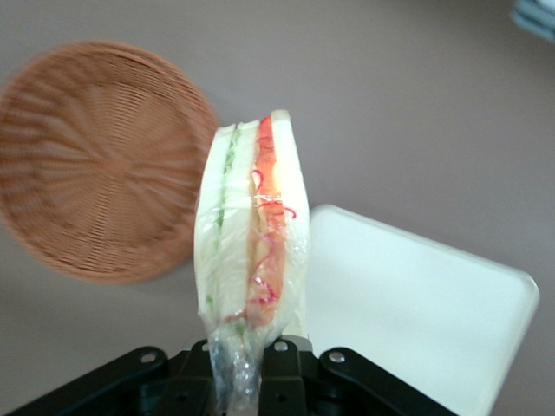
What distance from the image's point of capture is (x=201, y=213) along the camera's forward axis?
144mm

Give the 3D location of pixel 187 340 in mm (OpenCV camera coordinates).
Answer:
(-135, 187, 492)

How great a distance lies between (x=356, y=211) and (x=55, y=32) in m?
0.469

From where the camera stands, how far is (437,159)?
487 millimetres

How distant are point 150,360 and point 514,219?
1.844 feet

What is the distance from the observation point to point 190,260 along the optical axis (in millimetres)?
479

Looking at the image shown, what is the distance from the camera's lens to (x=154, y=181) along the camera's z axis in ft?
1.482

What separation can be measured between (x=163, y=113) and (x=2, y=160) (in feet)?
0.666

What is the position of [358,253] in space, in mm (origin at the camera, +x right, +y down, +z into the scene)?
(115, 60, 493)

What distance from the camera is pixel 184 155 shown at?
17.69 inches

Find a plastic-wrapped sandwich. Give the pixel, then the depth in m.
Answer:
(252, 261), 0.128 m

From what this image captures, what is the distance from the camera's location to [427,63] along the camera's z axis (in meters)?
0.472

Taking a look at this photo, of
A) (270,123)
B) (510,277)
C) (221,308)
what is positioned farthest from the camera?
(510,277)

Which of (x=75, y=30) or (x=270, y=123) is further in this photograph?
(x=75, y=30)

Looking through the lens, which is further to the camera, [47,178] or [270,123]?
[47,178]

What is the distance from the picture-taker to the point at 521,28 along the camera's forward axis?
1.556ft

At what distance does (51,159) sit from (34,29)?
16.7 cm

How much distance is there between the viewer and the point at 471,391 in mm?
527
